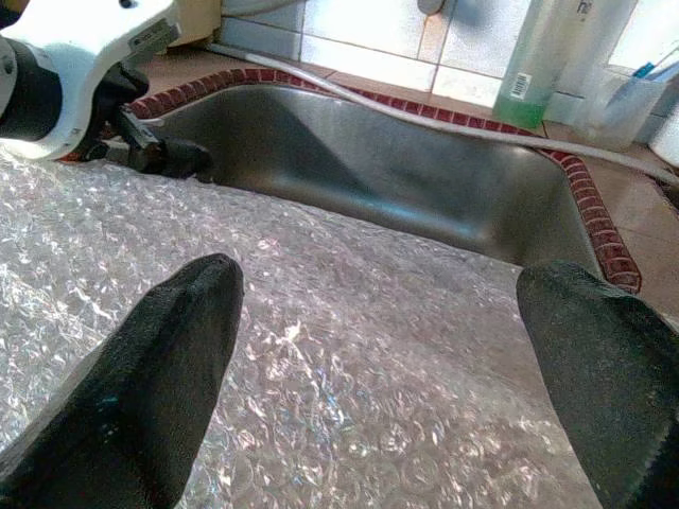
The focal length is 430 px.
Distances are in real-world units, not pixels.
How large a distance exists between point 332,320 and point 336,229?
0.194 ft

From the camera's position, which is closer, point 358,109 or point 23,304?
point 23,304

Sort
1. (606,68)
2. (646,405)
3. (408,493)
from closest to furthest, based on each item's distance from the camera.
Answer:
(646,405)
(408,493)
(606,68)

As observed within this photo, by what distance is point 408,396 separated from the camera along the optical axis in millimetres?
139

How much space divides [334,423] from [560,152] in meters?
0.43

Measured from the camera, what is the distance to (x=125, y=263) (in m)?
0.17

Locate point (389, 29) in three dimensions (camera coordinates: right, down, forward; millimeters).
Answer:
(66, -282, 538)

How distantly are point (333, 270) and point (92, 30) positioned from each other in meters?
0.16

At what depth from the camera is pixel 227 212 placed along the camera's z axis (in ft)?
0.67

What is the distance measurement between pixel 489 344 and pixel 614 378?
0.10m

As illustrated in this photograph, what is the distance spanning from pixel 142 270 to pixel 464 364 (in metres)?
0.13

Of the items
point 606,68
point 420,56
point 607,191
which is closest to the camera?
point 607,191

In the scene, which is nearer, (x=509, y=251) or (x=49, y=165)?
(x=49, y=165)

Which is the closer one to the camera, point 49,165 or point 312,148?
point 49,165

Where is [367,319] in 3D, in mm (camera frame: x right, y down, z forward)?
(11, 26, 161)

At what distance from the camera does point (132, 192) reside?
0.21 m

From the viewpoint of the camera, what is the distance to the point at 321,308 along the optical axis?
0.16m

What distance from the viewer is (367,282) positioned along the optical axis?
0.587ft

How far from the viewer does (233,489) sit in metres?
0.11

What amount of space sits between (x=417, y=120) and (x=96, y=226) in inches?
15.19

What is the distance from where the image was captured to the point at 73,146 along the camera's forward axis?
0.21 m

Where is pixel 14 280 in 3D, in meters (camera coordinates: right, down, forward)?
(-0.121, 0.011, 0.157)

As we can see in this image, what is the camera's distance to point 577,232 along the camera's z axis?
0.35m
